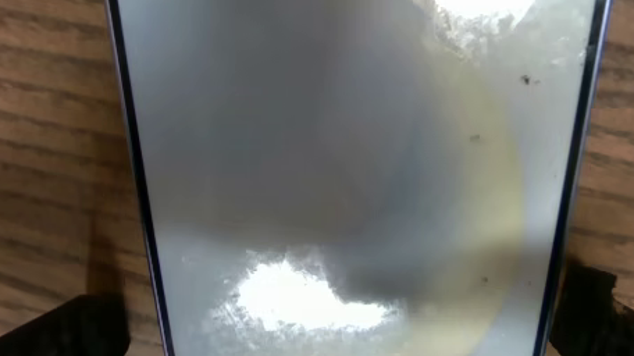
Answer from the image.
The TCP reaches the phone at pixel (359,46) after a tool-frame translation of 6 millimeters right, 57 millimeters up and 2 millimeters forward.
